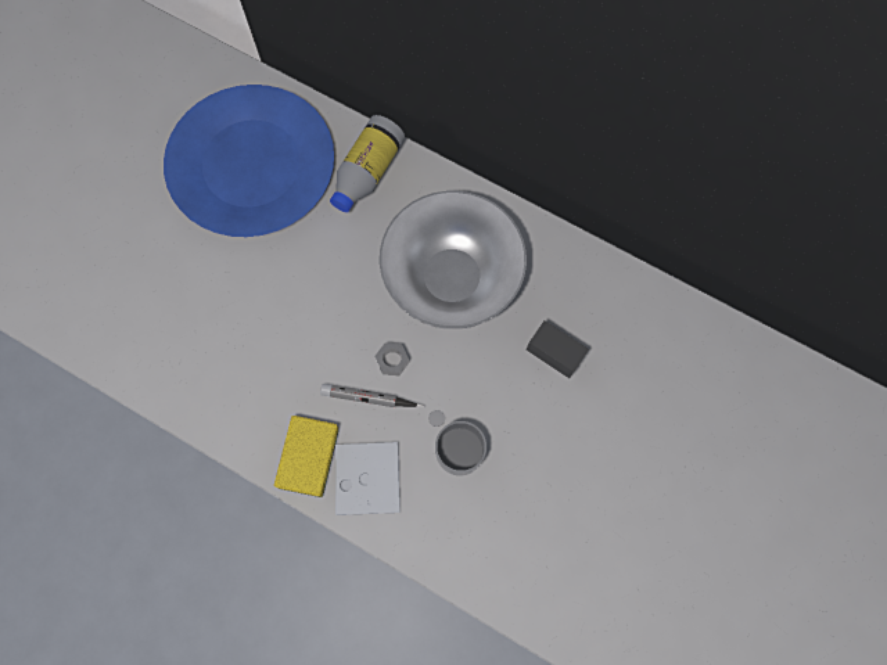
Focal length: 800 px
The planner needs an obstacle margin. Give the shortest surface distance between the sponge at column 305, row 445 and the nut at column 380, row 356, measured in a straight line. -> 9.0 cm
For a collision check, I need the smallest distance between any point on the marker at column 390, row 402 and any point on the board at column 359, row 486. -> 4.5 cm
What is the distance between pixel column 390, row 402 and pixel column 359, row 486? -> 11.3 cm
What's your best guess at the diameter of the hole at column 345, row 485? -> 1.6 cm
